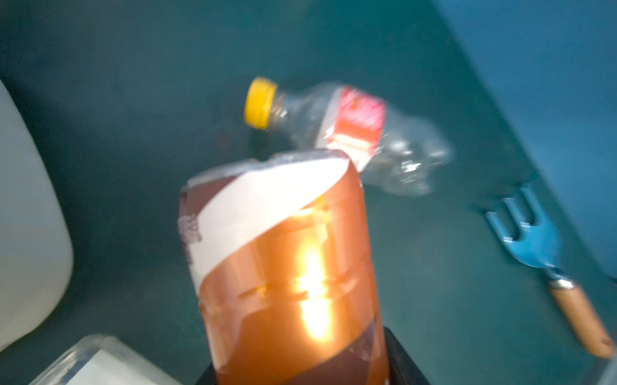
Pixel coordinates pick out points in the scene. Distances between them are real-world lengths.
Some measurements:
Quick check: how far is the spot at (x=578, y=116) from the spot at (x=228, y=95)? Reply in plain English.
Straight-line distance, the spot at (x=578, y=116) to the spot at (x=228, y=95): 14.1 inches.

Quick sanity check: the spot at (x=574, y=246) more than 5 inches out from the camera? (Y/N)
Y

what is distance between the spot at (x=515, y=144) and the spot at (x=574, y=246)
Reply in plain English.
Straight-line distance, the spot at (x=515, y=144) to the spot at (x=574, y=246): 5.4 inches.

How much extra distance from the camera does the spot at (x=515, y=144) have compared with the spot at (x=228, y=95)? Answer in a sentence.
Along the viewing axis, the spot at (x=515, y=144) lies beyond the spot at (x=228, y=95) by 2.8 inches.

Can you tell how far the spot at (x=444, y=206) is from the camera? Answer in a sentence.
Relative to the camera, the spot at (x=444, y=206) sits at a depth of 9.3 inches.

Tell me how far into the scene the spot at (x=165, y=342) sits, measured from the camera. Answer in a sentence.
The z-distance from the camera to the spot at (x=165, y=342) is 6.3 inches.

